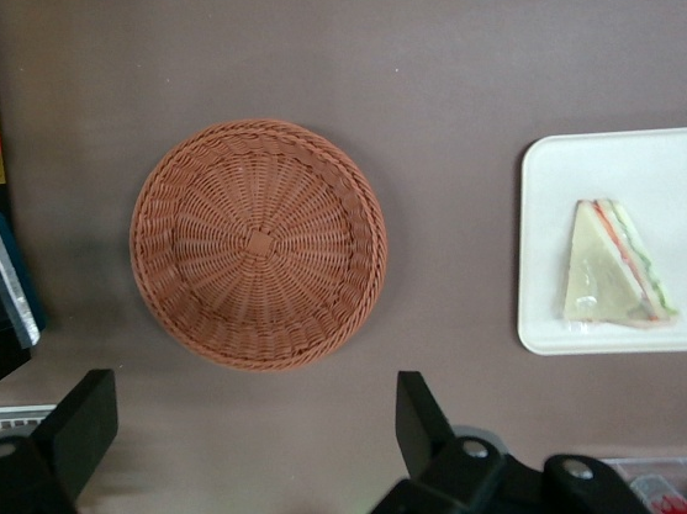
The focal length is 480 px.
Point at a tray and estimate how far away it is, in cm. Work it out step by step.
Position in the image: (630, 168)
Edges: (602, 133), (602, 351)
Span in pixels = 351 - 133 = 218 px
True span: about 26.6 cm
Distance from the camera = focal length * true span / span in pixels = 480 * 26.6 / 218 = 58.6 cm
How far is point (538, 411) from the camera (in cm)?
61.0
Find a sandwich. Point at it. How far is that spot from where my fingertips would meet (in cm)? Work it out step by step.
Where the fingertips would meet: at (260, 377), depth: about 16.3 cm
Sandwich: at (614, 286), depth: about 57.0 cm
Forward = object depth - fingertip depth = 57.0 - 16.3 = 40.7 cm
Right of the fingertips: about 39.5 cm
Down from the fingertips: about 2.2 cm
Straight-line distance = sqrt(forward^2 + right^2 + down^2) = sqrt(40.7^2 + 39.5^2 + 2.2^2) = 56.8 cm
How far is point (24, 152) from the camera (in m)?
0.594
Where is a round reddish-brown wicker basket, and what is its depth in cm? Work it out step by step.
Position in the image: (258, 229)
Edges: (131, 245), (386, 245)
Span in pixels = 386 - 131 = 255 px
True span: about 29.0 cm
Distance from the camera = focal length * true span / span in pixels = 480 * 29.0 / 255 = 54.6 cm
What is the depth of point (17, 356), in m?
0.588
